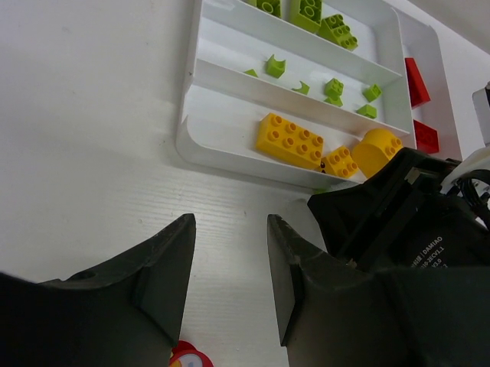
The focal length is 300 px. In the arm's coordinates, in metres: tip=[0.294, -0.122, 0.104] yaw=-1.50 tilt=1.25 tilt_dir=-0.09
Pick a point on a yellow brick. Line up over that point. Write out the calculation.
Yellow brick: pixel (281, 139)
Going straight down, the gripper lands at: (183, 245)
Offset right in the picture ≈ 0.078 m
Offset up in the picture ≈ 0.098 m
Picture right, in the arm's axes = (cos(yaw), sin(yaw)) = (cos(-1.50), sin(-1.50)) = (0.071, -0.997)
Picture up, in the arm's axes = (-sin(yaw), cos(yaw)) = (0.997, 0.071)
Move = offset right × picture right + offset up × picture up = 0.078 × (0.071, -0.997) + 0.098 × (0.997, 0.071) = (0.103, -0.071) m
New position = tip + move = (0.294, -0.122) + (0.103, -0.071) = (0.397, -0.193) m
Length of the move = √(0.103² + (-0.071)²) = 0.125 m
Lined up before moving (within 0.02 m)? 0.125 ≥ 0.02, so no
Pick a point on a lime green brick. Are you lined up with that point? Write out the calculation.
Lime green brick: pixel (368, 111)
Going straight down, the gripper lands at: (183, 245)
Offset right in the picture ≈ 0.201 m
Offset up in the picture ≈ 0.163 m
Picture right, in the arm's axes = (cos(yaw), sin(yaw)) = (cos(-1.50), sin(-1.50)) = (0.071, -0.997)
Picture up, in the arm's axes = (-sin(yaw), cos(yaw)) = (0.997, 0.071)
Move = offset right × picture right + offset up × picture up = 0.201 × (0.071, -0.997) + 0.163 × (0.997, 0.071) = (0.177, -0.189) m
New position = tip + move = (0.294, -0.122) + (0.177, -0.189) = (0.471, -0.311) m
Length of the move = √(0.177² + (-0.189)²) = 0.259 m
Lined up (within 0.02 m)? 0.259 ≥ 0.02, so no
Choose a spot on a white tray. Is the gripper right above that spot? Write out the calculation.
White tray: pixel (235, 36)
Going straight down, the gripper lands at: (183, 245)
Offset right in the picture ≈ 0.036 m
Offset up in the picture ≈ 0.215 m
Picture right, in the arm's axes = (cos(yaw), sin(yaw)) = (cos(-1.50), sin(-1.50)) = (0.071, -0.997)
Picture up, in the arm's axes = (-sin(yaw), cos(yaw)) = (0.997, 0.071)
Move = offset right × picture right + offset up × picture up = 0.036 × (0.071, -0.997) + 0.215 × (0.997, 0.071) = (0.217, -0.021) m
New position = tip + move = (0.294, -0.122) + (0.217, -0.021) = (0.511, -0.143) m
Length of the move = √(0.217² + (-0.021)²) = 0.218 m
Lined up (within 0.02 m)? 0.218 ≥ 0.02, so no
